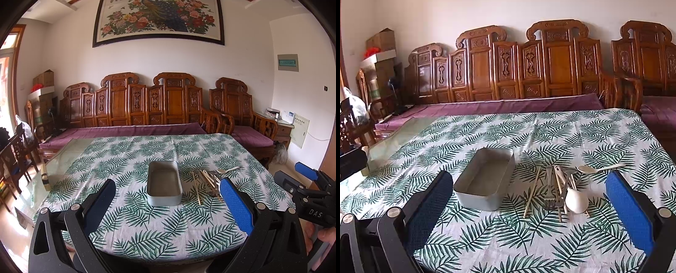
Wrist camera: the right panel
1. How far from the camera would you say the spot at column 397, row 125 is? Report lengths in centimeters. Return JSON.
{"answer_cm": 145.8}
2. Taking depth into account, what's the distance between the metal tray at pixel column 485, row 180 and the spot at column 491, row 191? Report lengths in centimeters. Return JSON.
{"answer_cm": 5.6}
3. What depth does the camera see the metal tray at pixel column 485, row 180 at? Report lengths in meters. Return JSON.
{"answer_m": 0.546}
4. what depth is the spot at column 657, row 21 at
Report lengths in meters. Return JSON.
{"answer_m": 1.004}
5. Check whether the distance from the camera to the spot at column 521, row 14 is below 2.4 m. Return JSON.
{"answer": true}
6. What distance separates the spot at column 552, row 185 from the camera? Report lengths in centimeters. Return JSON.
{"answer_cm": 48.2}
